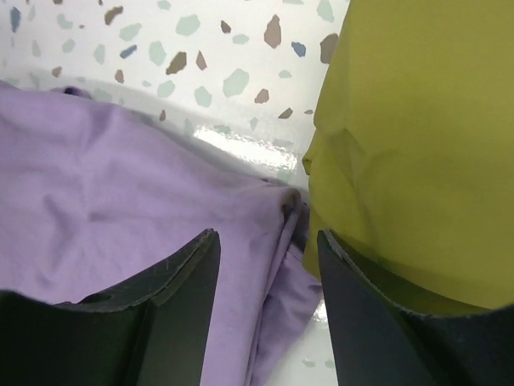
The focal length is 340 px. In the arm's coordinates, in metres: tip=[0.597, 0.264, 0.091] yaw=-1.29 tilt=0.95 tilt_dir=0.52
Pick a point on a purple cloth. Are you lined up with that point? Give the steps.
Purple cloth: at (98, 195)
Where the gripper would land if lowered straight down: (295, 229)
Error right in the image ~ -0.149 m
Error up in the image ~ 0.021 m
Image right, in the arm's axes = (cos(yaw), sin(yaw)) = (cos(-1.29), sin(-1.29)) = (0.277, -0.961)
Image up, in the arm's axes = (-sin(yaw), cos(yaw)) = (0.961, 0.277)
Move = error right * image right + error up * image up = -0.149 * (0.277, -0.961) + 0.021 * (0.961, 0.277) = (-0.021, 0.149) m
Target = tip + move = (0.597, 0.264) + (-0.021, 0.149) = (0.576, 0.413) m
Distance to move = sqrt((-0.021)**2 + 0.149**2) = 0.150 m
Lined up (within 0.02 m)? 0.150 >= 0.02, so no
